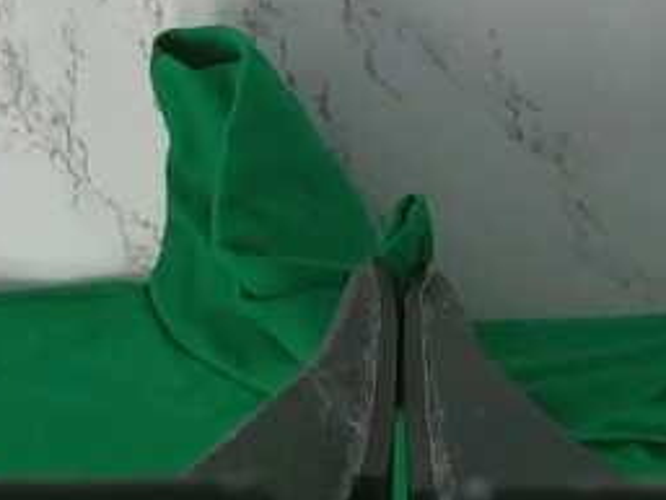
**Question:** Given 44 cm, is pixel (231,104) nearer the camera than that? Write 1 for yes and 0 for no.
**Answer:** 1

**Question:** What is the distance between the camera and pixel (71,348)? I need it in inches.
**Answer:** Roughly 11.6 in.

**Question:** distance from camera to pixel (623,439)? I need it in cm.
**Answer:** About 24.0 cm from the camera.

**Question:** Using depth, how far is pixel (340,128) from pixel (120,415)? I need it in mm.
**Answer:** Roughly 104 mm in a straight line.

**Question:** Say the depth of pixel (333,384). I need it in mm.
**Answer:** I'd say 101 mm.

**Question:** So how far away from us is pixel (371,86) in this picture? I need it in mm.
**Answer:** 252 mm, roughly.

